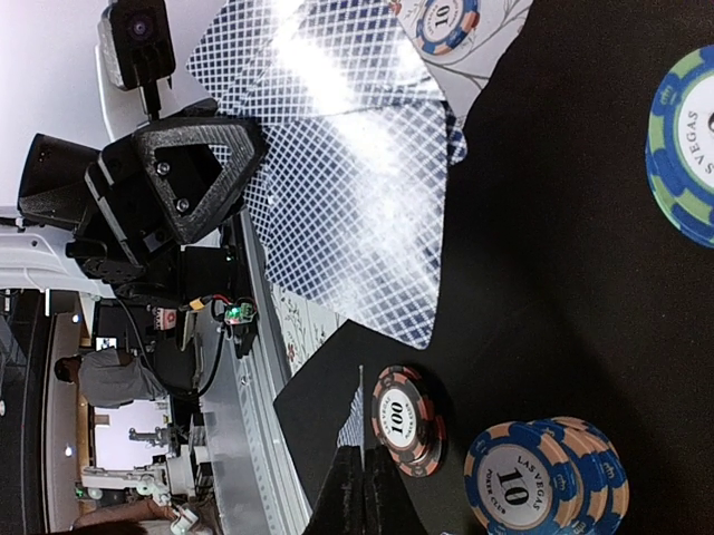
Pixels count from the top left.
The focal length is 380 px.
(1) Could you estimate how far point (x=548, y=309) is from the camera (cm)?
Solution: That's 10.4 centimetres.
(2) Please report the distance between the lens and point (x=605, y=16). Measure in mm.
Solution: Its depth is about 81 millimetres.
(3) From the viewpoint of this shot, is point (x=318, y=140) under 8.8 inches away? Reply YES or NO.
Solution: YES
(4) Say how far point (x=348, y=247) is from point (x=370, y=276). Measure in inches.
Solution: About 0.5 inches.
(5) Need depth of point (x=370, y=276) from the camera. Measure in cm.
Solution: It's roughly 10.7 centimetres from the lens.
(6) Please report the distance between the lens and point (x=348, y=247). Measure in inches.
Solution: Somewhere near 4.4 inches.
